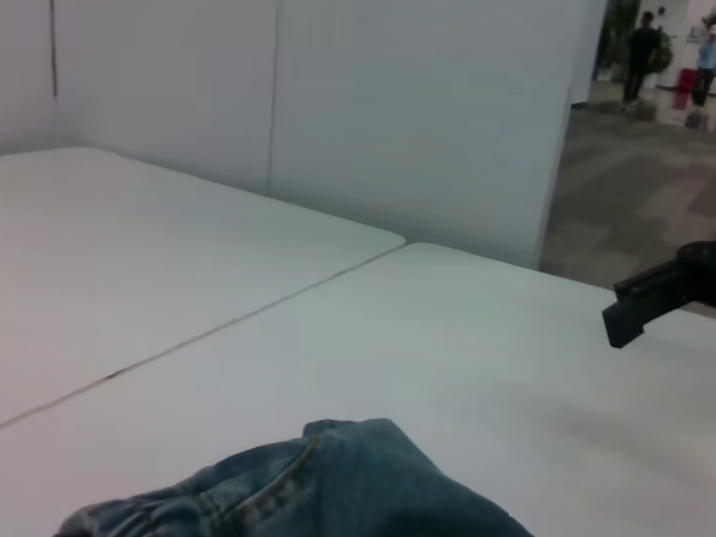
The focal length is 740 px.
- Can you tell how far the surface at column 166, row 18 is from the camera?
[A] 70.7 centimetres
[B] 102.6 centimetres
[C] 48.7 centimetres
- B
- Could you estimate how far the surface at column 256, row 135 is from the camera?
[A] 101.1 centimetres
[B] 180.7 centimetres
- A
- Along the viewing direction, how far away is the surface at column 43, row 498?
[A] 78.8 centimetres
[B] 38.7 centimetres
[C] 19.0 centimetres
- B
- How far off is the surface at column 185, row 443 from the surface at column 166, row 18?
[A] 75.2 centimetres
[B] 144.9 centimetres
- A
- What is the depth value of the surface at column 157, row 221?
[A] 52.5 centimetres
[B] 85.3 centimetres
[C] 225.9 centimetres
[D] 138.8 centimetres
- B
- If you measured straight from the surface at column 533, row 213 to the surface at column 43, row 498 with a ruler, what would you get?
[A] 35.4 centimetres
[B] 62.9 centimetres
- B
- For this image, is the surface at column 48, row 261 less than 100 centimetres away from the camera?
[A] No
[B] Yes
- B
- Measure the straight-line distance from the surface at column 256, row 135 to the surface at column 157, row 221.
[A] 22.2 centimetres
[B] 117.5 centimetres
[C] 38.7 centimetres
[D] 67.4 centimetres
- A
